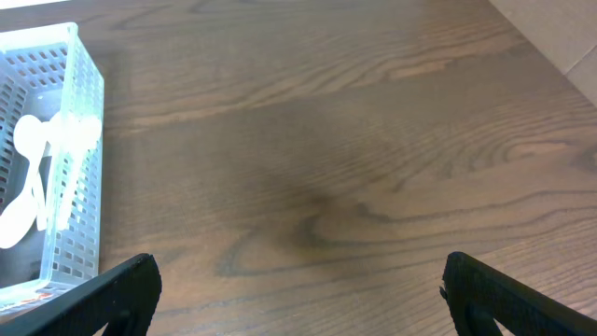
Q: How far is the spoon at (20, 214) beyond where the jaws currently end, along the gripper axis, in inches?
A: 8.4 in more.
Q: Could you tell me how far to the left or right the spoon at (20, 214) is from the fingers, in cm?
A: It's 31.6 cm to the left.
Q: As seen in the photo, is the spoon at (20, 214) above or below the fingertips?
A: The spoon at (20, 214) appears above the fingertips in the photo.
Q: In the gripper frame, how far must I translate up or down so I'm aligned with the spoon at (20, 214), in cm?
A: Go 12.1 cm down.
